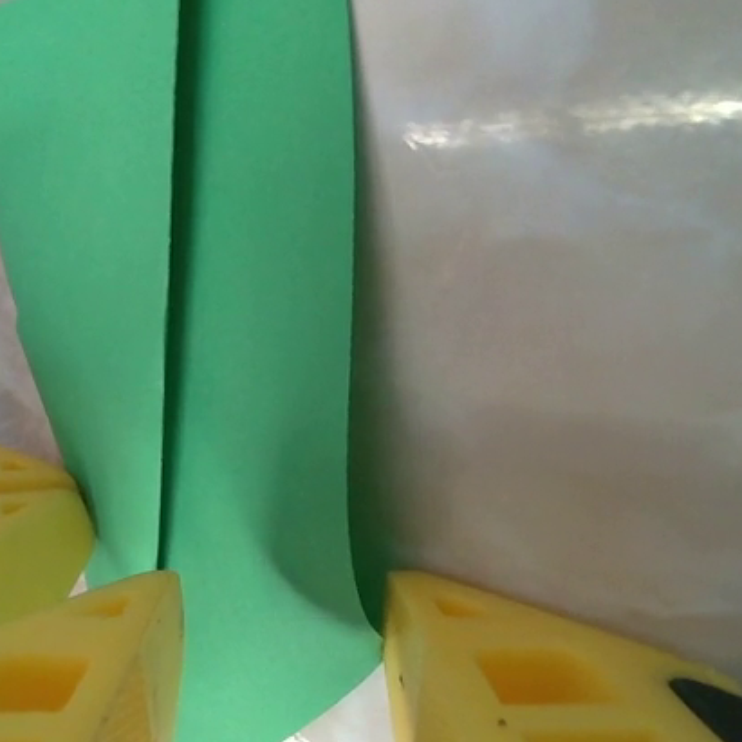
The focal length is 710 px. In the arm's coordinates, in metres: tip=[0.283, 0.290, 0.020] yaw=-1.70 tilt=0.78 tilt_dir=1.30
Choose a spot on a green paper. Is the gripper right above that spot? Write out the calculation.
Green paper: pixel (282, 643)
Spot straight below the gripper: (326, 574)
Error right in the image ≈ -0.009 m
Error up in the image ≈ -0.018 m
Image right, in the arm's axes = (cos(yaw), sin(yaw)) = (cos(-1.70), sin(-1.70)) = (-0.129, -0.992)
Image up, in the arm's axes = (-sin(yaw), cos(yaw)) = (0.992, -0.129)
Move = error right × image right + error up × image up = -0.009 × (-0.129, -0.992) + (-0.018) × (0.992, -0.129) = (-0.017, 0.011) m
Goal = tip + move = (0.283, 0.290) + (-0.017, 0.011) = (0.266, 0.301) m
Distance to move = √((-0.017)² + 0.011²) = 0.02025 m
Lined up (within 0.02 m)? 0.02025 ≥ 0.02, so no
